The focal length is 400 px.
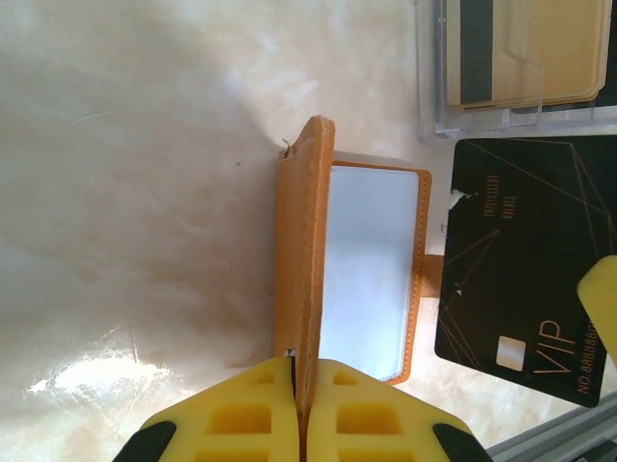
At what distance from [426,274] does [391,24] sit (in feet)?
0.365

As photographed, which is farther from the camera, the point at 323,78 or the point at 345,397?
the point at 323,78

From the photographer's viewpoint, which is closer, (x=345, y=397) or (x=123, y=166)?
(x=345, y=397)

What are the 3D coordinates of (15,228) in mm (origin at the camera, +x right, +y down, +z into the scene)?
(-77, -1, 101)

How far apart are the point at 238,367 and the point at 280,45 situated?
0.118 meters

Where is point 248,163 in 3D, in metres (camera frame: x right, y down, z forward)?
(-0.021, -0.024, 0.138)

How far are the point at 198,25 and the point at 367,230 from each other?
0.320 feet

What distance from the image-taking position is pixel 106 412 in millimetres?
120

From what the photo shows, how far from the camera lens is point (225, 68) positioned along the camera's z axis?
12.9 cm

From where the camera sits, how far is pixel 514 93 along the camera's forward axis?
16.8cm

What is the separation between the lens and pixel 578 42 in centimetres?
15.4

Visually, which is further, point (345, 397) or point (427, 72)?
point (427, 72)

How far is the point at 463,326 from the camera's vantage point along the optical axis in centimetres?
15.4

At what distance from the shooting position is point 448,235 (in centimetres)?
15.6

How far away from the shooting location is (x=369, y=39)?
162 millimetres

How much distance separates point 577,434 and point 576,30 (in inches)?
14.21

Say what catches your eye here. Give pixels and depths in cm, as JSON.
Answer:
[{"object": "dark rectangular plastic credit card", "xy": [517, 254], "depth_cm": 13.8}, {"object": "pale inner pocket", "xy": [368, 264], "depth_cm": 16.9}]

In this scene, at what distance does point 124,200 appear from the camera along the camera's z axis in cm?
11.6
